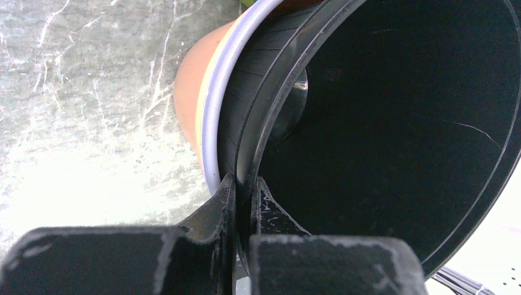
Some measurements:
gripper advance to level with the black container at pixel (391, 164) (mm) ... 76
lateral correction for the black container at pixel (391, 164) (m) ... right 0.138
